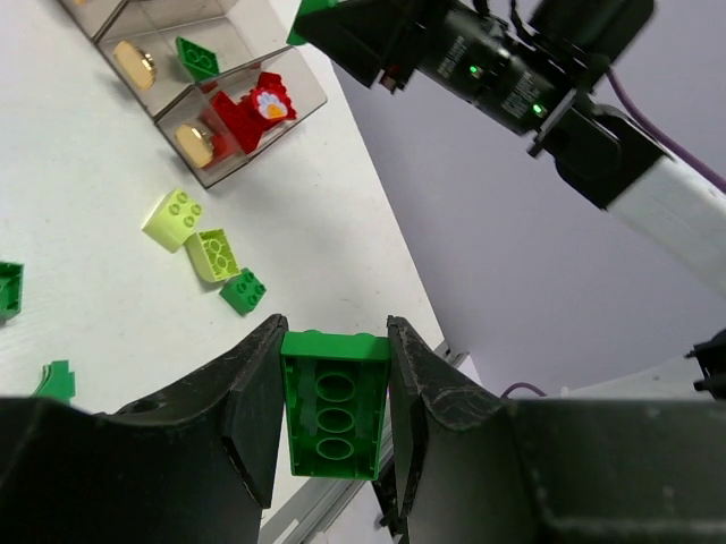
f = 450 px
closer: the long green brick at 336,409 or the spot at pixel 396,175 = long green brick at 336,409
